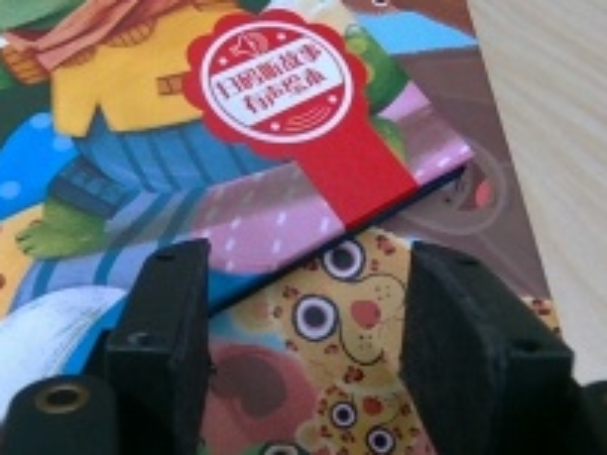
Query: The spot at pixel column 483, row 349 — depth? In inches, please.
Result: 2.8 inches
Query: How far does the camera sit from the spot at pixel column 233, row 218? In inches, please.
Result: 4.6 inches
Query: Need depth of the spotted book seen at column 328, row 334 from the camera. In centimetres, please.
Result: 11.5 centimetres
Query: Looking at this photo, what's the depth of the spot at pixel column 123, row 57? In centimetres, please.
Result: 11.2 centimetres
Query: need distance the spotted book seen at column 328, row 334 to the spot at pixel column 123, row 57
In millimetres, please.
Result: 61 millimetres
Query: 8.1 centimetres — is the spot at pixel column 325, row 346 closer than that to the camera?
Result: no
